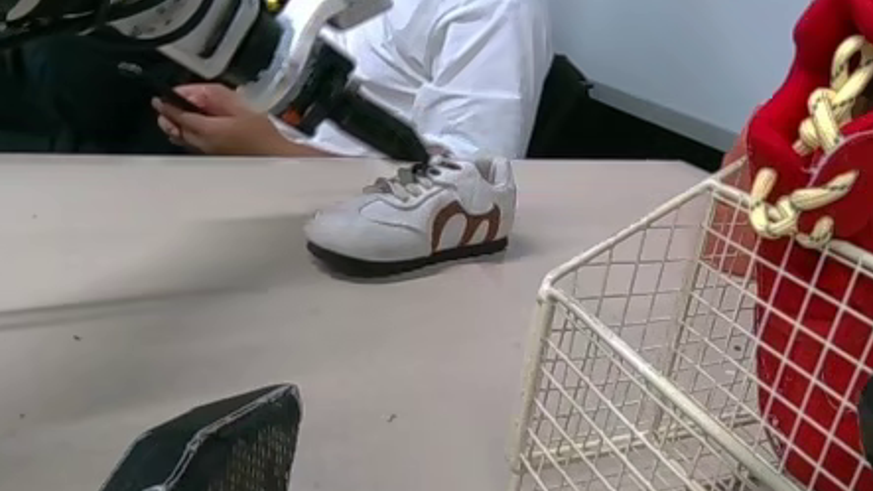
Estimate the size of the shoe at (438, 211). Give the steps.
Actual size ≈ 14.2 cm
Endpoints: (308, 239), (515, 196)
Size in pixels = √((515 − 308)² + (239 − 196)²) = 211 px
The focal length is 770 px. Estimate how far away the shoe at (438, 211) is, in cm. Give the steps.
Depth = focal length × actual size ÷ size in pixels = 770 × 14.2 ÷ 211 = 51.8 cm
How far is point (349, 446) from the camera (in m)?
0.323
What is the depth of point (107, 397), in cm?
32.5
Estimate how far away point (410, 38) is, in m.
0.910
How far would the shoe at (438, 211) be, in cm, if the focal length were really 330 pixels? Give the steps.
Depth = focal length × actual size ÷ size in pixels = 330 × 14.2 ÷ 211 = 22.2 cm
